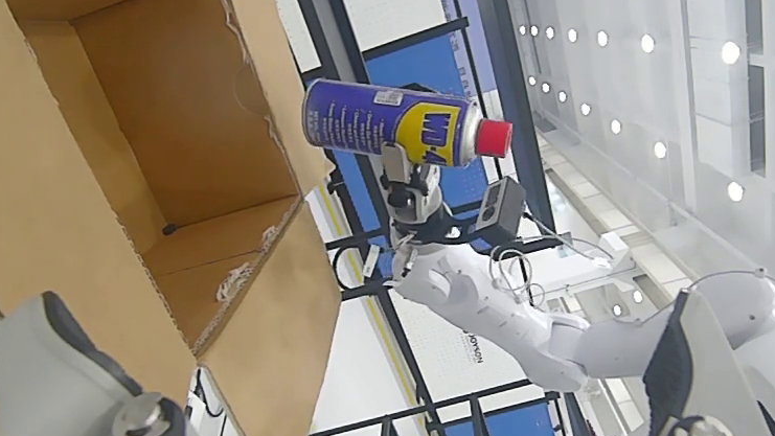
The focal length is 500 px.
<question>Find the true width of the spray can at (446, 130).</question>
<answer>0.055 meters</answer>
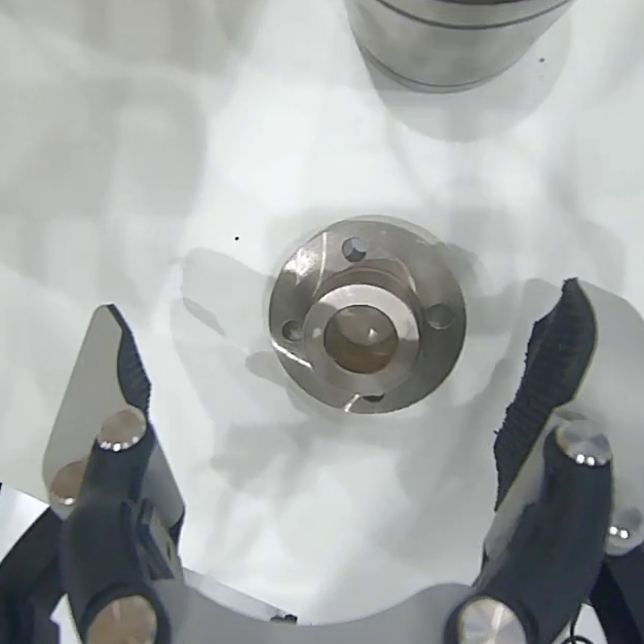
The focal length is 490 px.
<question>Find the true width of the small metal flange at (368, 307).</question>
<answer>0.055 meters</answer>
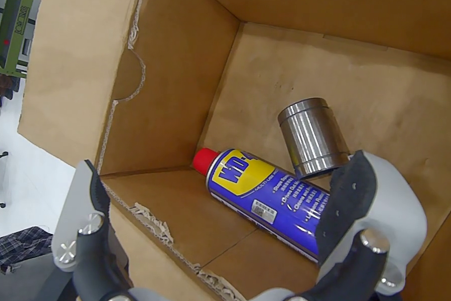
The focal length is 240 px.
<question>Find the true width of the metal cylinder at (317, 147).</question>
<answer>0.051 meters</answer>
